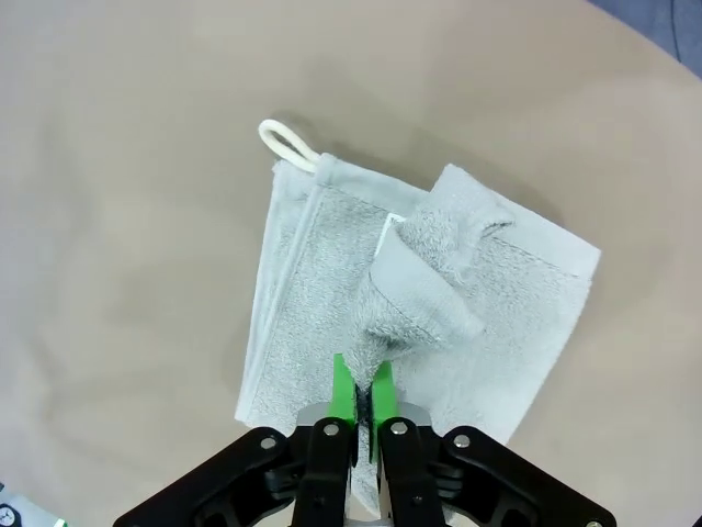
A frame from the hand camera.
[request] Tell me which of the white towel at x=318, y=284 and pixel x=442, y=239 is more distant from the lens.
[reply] It would be the white towel at x=318, y=284.
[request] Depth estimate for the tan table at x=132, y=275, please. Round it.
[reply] About 9 inches.
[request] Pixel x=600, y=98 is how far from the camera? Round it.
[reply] It's roughly 7 inches from the lens.
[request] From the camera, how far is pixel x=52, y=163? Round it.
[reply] Estimated at 8 inches.
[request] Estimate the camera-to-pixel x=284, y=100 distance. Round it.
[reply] 8 inches or so.
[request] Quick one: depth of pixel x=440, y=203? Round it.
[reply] Approximately 6 inches.
